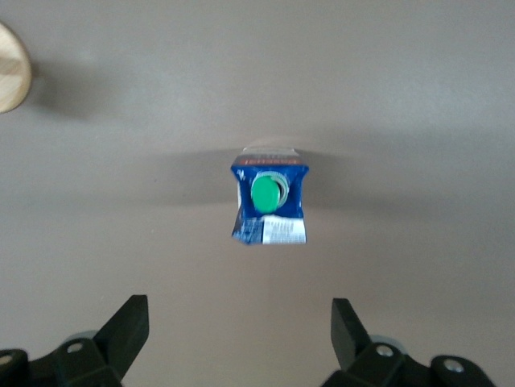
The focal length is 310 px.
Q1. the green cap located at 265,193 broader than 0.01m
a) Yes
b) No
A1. a

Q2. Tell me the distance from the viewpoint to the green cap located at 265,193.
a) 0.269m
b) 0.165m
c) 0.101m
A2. a

